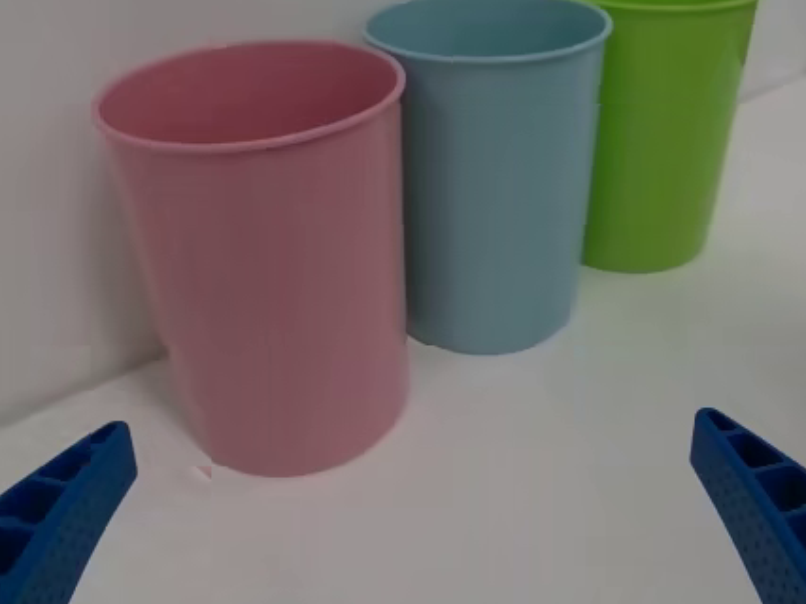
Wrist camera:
The physical width of the pink bin seen at (267, 221) comes out to 14 cm.
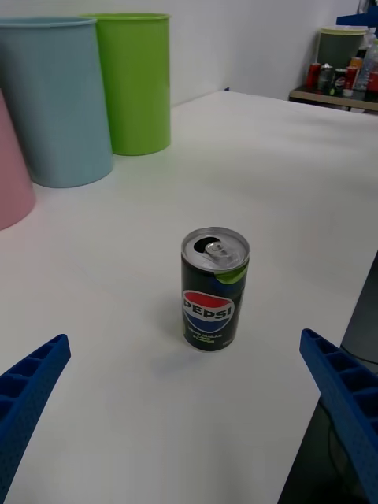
The physical width of the can seen at (214, 270) comes out to 5 cm.
